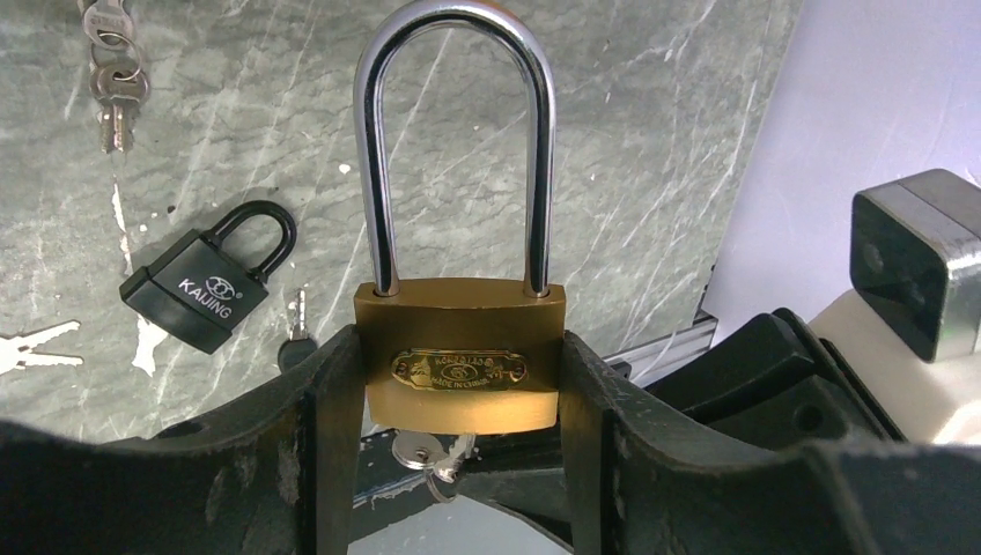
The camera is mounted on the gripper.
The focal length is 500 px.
Input: Can the hand, opened 3 centimeters, get around the black padlock @ 196,291? (yes/no)
Output: no
Input: Along its longest axis, how long is the black padlock @ 196,291?
Output: 8.9 centimeters
Input: Is the key @ 301,341 nearer to the camera than the brass padlock @ 461,334, or the other way round?
Output: the brass padlock
